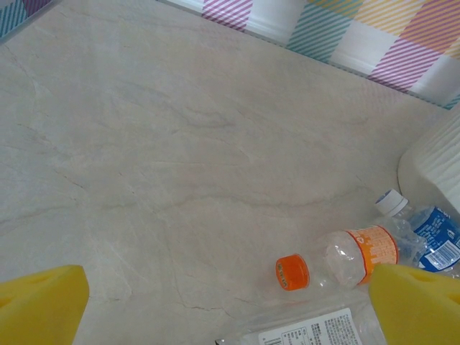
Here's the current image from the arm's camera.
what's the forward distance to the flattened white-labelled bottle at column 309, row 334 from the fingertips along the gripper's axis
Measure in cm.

Around 7.1 cm forward.

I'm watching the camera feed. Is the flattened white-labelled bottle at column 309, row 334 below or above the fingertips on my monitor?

In the photo, the flattened white-labelled bottle at column 309, row 334 is below the fingertips.

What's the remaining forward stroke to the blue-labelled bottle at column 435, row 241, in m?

0.163 m along the approach axis.

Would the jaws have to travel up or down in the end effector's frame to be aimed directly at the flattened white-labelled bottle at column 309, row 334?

Shift down.

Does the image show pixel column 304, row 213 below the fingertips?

No.

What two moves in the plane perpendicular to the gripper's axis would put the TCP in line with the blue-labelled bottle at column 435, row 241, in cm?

It's 21.9 cm right and 12.0 cm down in the gripper's frame.

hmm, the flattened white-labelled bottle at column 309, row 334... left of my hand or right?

Right, no doubt.

